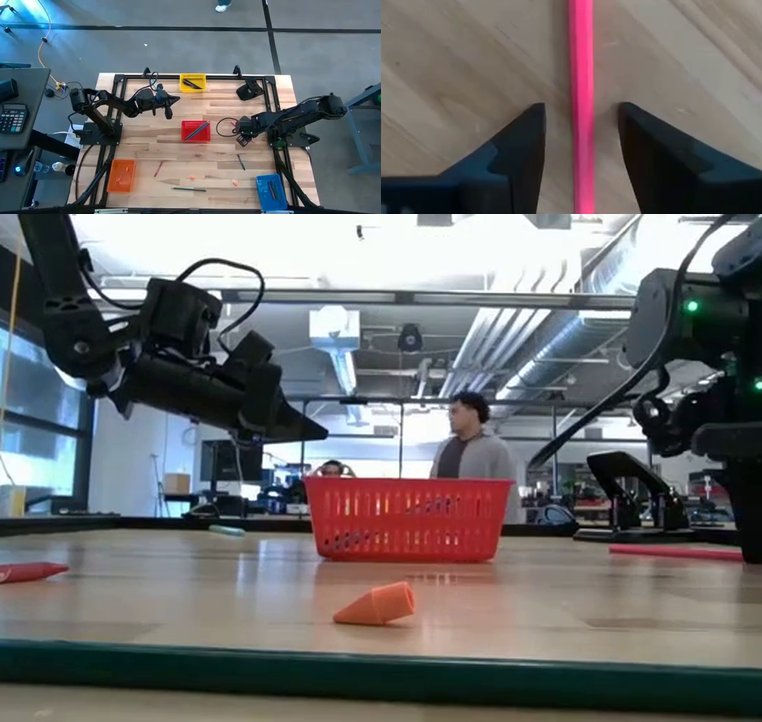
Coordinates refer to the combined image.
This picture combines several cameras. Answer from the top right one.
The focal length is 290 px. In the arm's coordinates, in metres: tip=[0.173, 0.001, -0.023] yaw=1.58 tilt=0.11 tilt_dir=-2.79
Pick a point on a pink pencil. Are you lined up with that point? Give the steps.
Pink pencil: pixel (579, 36)
Going straight down, the gripper lands at: (586, 113)
Offset right in the image: about -0.004 m
Offset up in the image: about 0.031 m
Image right, in the arm's axes = (cos(yaw), sin(yaw)) = (cos(1.58), sin(1.58)) = (-0.009, 1.000)
Image up, in the arm's axes = (-sin(yaw), cos(yaw)) = (-1.000, -0.009)
Move = offset right * image right + offset up * image up = -0.004 * (-0.009, 1.000) + 0.031 * (-1.000, -0.009) = (-0.031, -0.004) m
Goal = tip + move = (0.173, 0.001) + (-0.031, -0.004) = (0.142, -0.003) m
Length of the move = sqrt((-0.031)^2 + (-0.004)^2) = 0.031 m
Lined up (within 0.02 m)? 0.031 >= 0.02, so no
